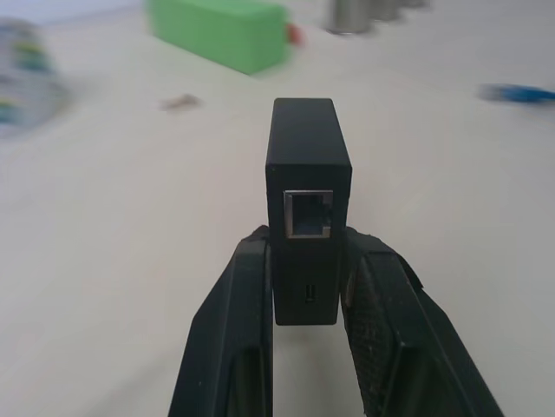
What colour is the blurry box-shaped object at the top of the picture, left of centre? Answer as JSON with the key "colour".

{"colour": "green"}

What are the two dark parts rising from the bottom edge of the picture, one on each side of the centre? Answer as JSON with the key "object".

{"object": "gripper fingers"}

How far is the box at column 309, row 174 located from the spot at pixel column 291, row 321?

4.4cm

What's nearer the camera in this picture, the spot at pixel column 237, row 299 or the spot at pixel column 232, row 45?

The spot at pixel column 237, row 299

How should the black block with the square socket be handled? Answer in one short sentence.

Hold it by its flat sides and keep the socket opening clear.

